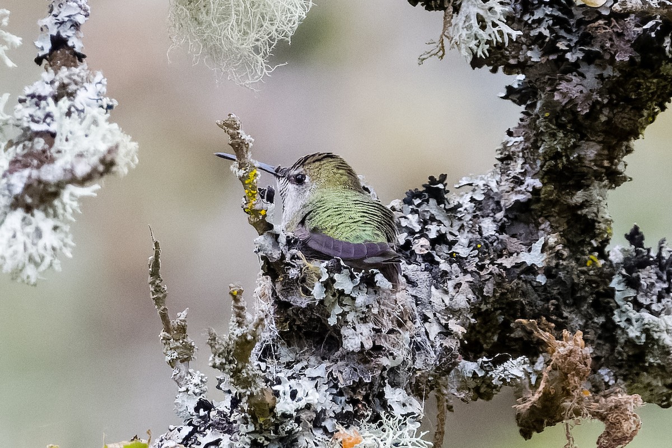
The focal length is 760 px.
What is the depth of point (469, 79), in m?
0.239
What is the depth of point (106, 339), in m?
0.219
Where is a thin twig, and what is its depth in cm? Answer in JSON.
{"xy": [246, 172], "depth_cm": 17.2}
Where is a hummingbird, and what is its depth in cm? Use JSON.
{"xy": [335, 214], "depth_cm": 19.8}
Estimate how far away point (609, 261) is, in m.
0.226
